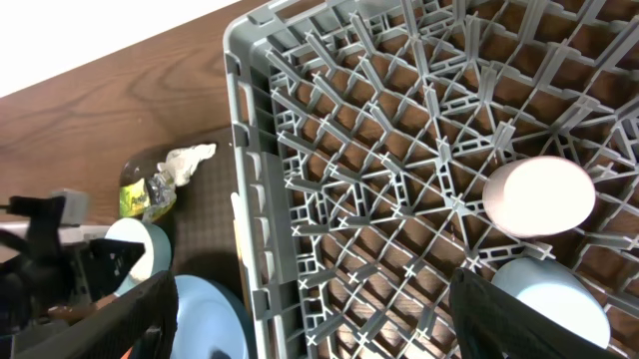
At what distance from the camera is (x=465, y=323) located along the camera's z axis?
3.67 inches

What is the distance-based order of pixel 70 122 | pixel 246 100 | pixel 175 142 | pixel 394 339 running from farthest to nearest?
pixel 70 122 > pixel 175 142 > pixel 246 100 > pixel 394 339

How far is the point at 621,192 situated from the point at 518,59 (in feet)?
0.53

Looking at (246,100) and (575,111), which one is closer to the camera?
(575,111)

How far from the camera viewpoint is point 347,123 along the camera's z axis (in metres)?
0.42

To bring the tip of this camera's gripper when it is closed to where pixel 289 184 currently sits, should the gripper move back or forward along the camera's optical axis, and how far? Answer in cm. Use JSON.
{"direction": "forward", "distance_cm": 25.5}

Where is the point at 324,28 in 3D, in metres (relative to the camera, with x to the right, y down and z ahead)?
(0.011, -0.200, 0.433)

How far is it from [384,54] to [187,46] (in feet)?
1.19

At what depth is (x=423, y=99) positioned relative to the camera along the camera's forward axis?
381 millimetres

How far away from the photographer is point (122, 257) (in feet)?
1.30

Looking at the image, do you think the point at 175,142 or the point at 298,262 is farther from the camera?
the point at 175,142

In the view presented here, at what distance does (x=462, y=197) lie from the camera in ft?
1.13

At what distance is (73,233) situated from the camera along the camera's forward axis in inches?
14.22

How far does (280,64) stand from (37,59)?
60.4cm

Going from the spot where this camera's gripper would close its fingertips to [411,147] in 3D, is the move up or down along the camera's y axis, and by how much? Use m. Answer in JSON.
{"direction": "up", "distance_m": 0.070}

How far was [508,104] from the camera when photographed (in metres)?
0.34

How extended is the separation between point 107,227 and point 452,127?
1.886 feet

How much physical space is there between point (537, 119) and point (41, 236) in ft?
1.75

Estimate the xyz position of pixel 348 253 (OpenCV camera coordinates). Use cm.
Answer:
(3.9, 9.1, 38.8)

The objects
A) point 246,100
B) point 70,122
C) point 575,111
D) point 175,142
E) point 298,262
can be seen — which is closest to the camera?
point 575,111

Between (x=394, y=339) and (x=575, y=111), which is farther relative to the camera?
(x=394, y=339)

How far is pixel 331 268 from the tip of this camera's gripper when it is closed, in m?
0.31

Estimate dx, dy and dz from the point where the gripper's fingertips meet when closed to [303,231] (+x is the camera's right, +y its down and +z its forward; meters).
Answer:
(-0.014, 0.024, 0.255)

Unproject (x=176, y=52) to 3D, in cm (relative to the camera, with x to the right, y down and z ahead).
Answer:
(-25.0, -22.3, 57.4)

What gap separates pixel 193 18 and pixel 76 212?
38.2cm

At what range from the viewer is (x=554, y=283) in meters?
0.23

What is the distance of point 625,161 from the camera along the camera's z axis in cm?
29.2
